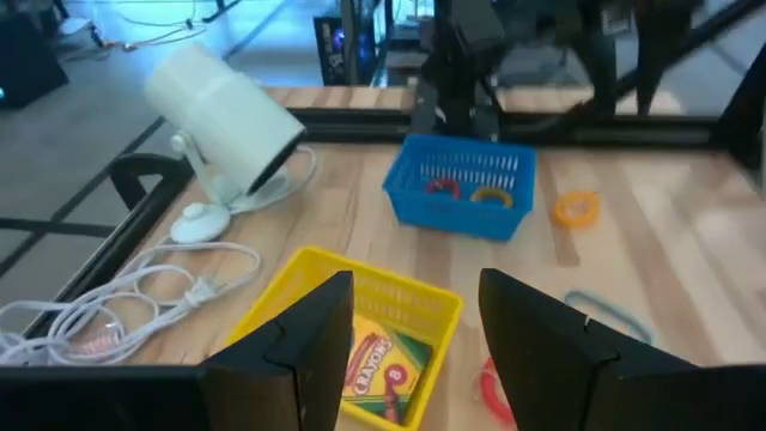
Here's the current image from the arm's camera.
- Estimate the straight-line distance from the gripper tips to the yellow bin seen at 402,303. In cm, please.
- Measured from the fingertips, the yellow bin seen at 402,303 is 22.6 cm away.
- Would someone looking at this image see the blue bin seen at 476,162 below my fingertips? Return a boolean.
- False.
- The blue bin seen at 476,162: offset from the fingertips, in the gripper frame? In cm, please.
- In the gripper's own frame, the offset from the fingertips to the blue bin seen at 476,162 is 10.1 cm to the right, 4.1 cm down and 37.6 cm forward.
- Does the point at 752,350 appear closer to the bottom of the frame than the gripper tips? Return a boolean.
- True.
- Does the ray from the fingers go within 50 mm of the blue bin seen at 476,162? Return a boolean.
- False
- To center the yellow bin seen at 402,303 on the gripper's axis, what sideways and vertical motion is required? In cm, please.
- Aligning the claw with the yellow bin seen at 402,303 in the gripper frame takes 0.4 cm to the right and 12.4 cm down.
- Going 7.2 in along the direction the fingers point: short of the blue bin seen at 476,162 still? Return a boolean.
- True
